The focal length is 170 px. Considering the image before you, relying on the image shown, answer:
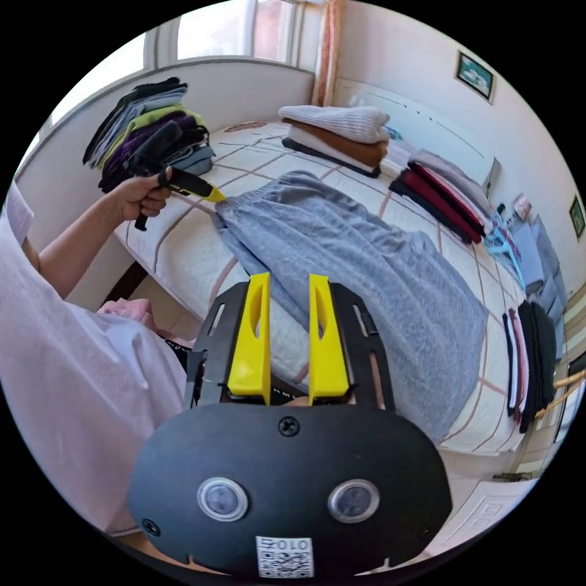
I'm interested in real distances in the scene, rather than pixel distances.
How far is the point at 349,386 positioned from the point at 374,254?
225 mm

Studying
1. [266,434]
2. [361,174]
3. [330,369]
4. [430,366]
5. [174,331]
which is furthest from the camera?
[174,331]

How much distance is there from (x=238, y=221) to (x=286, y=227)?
82 millimetres

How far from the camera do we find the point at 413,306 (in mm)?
211

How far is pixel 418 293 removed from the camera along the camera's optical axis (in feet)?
0.758

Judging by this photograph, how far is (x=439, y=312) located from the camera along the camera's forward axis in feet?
0.722

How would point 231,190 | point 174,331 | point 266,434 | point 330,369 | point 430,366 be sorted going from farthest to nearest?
1. point 174,331
2. point 231,190
3. point 430,366
4. point 330,369
5. point 266,434

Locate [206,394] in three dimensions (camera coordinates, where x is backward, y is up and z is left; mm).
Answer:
(-57, -37, 34)

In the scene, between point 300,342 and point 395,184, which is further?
point 395,184

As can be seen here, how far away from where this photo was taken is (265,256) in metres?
0.227

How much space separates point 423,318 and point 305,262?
19.4 cm

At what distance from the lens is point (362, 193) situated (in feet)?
1.190

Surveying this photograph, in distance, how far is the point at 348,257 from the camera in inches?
9.41

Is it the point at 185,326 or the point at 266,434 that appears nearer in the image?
the point at 266,434

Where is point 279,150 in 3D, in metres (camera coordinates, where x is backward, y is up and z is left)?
(-0.449, 0.511, 0.043)

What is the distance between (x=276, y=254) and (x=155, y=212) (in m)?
0.231

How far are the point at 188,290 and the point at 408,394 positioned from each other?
1.258ft

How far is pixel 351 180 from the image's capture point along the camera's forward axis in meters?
0.389

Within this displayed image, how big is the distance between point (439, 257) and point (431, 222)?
7.65 inches

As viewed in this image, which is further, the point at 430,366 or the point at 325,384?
the point at 430,366

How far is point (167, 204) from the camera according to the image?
1.008ft

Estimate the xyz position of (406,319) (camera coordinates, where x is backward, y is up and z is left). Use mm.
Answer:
(-209, -27, -163)

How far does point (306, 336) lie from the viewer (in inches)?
8.55
